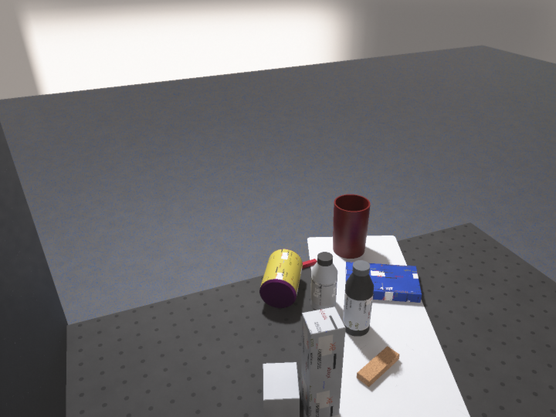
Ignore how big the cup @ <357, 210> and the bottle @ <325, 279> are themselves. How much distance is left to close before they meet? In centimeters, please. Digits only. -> 14
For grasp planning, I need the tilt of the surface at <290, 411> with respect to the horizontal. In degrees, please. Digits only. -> 90
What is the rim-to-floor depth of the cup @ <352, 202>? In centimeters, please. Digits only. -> 12
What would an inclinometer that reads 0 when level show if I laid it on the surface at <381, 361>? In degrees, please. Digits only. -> 0
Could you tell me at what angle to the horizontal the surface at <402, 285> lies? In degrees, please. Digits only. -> 0
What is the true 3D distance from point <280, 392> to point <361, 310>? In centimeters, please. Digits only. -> 22
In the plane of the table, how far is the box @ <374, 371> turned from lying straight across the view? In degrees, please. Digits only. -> 43
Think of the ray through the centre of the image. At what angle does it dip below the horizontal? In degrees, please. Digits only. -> 30
